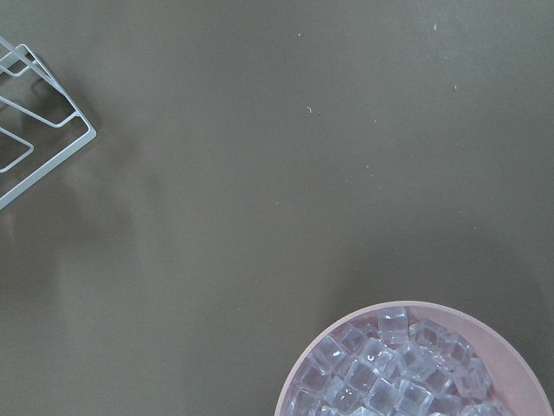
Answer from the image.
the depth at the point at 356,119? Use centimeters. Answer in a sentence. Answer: In this image, the depth of the point at 356,119 is roughly 42.2 cm.
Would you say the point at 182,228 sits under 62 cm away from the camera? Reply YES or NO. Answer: YES
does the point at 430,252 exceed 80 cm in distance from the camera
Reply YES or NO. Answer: NO
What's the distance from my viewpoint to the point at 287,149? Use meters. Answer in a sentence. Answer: The z-distance from the camera to the point at 287,149 is 0.419 m.
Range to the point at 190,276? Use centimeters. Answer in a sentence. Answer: The distance from the camera to the point at 190,276 is 40.0 cm.
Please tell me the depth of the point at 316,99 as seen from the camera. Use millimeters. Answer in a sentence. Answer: The camera sees the point at 316,99 at a depth of 427 mm.
